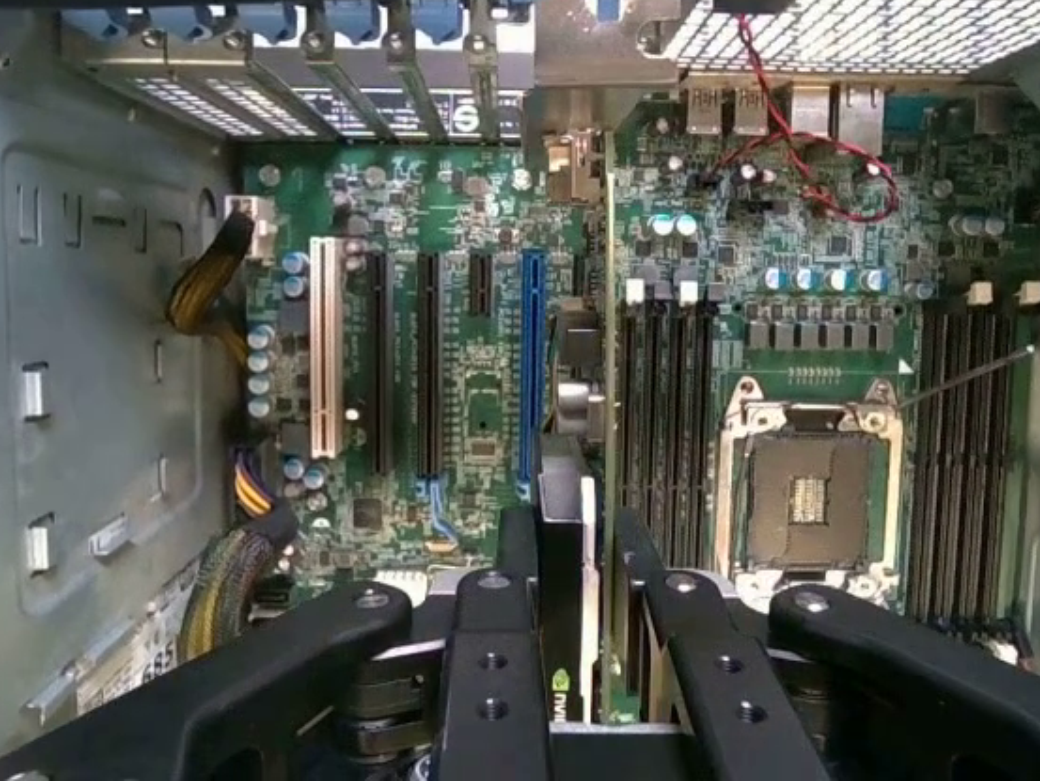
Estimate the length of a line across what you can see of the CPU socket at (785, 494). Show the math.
True size ≈ 7.7 cm
Opposite edges: (718, 492), (900, 498)
Size in the image = √((900 - 718)² + (498 - 492)²) = 182 px
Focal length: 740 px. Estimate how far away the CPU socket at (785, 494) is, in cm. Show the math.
Distance = focal length · true size / size in the image = 740 · 7.7 / 182 = 31.3 cm
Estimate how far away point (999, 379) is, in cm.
30.0
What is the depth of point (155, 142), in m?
0.237
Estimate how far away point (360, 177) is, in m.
0.296
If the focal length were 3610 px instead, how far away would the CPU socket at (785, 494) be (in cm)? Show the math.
Distance = focal length · true size / size in the image = 3610 · 7.7 / 182 = 152.7 cm
